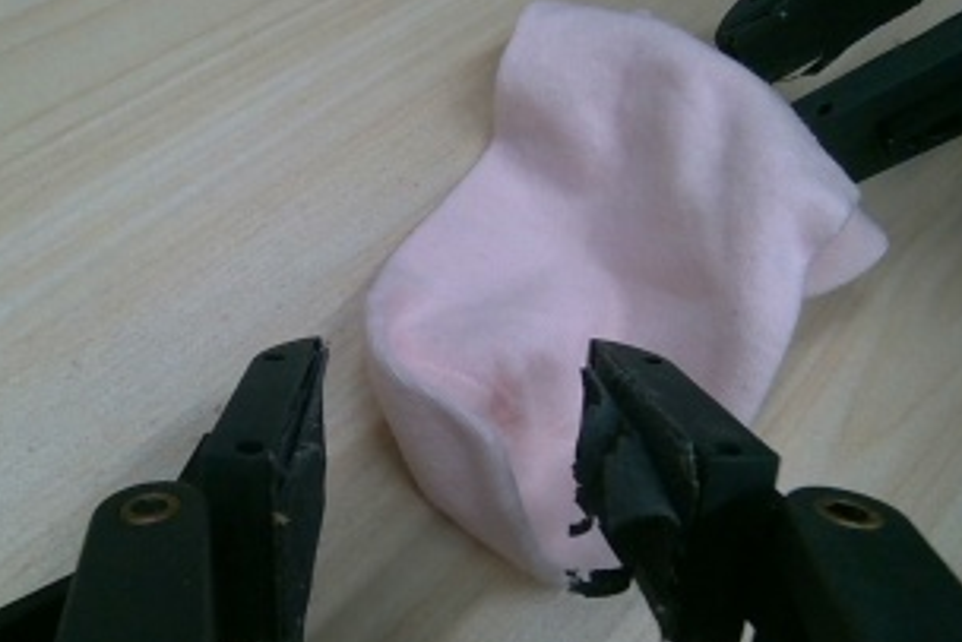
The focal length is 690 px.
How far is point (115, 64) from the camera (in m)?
0.154
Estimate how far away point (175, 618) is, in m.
0.055
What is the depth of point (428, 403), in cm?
11.4
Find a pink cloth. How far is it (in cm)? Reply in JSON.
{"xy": [650, 219], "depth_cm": 14.5}
